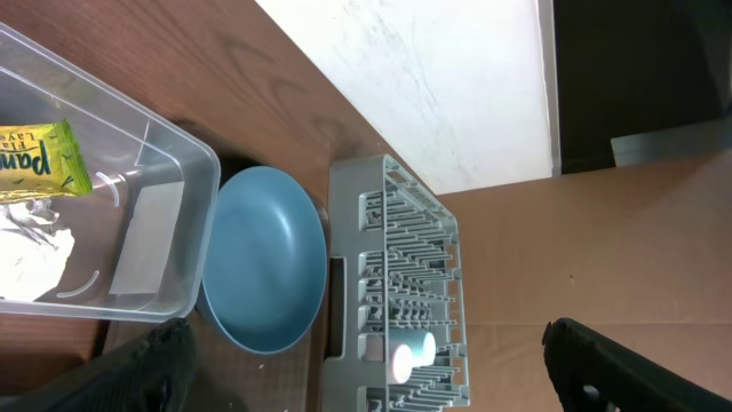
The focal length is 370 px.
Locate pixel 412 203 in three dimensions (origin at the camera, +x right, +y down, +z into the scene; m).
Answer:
(0.088, -0.007, 0.753)

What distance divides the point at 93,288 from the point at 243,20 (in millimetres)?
376

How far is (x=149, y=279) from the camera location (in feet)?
0.910

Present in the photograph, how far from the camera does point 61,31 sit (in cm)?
29.5

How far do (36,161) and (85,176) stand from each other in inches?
1.01

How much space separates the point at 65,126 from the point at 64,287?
11.8cm

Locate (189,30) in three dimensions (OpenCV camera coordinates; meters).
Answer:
(-0.199, -0.196, 0.409)

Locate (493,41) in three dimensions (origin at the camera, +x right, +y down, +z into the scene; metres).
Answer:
(0.204, -0.270, 0.606)

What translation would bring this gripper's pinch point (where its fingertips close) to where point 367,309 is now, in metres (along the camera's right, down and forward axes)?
(-0.001, 0.117, 0.451)

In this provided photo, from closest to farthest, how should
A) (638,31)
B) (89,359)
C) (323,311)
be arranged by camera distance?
(89,359), (323,311), (638,31)

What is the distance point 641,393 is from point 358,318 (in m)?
0.499

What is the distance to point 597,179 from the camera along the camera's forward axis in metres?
1.007

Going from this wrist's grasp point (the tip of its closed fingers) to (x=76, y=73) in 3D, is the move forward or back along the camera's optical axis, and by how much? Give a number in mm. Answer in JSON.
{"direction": "forward", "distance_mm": 114}

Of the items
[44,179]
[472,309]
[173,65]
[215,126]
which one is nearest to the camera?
[44,179]

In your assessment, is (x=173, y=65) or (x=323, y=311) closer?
(x=173, y=65)

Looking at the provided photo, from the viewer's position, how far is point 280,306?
1.502 feet

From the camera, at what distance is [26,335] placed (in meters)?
0.248

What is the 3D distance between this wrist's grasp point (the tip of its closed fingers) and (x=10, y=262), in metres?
0.243

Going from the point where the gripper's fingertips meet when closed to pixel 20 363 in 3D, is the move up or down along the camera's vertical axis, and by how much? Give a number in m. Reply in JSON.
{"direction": "down", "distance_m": 0.069}

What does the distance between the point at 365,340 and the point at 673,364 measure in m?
0.769

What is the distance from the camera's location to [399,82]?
0.700 meters

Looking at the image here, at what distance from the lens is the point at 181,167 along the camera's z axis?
11.68 inches

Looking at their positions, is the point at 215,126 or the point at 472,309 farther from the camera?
the point at 472,309

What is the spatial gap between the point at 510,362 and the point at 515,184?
50.0 cm

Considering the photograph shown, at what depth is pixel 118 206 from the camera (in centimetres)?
31.1

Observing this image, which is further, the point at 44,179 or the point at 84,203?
the point at 84,203

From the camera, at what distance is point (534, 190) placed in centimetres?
108.1
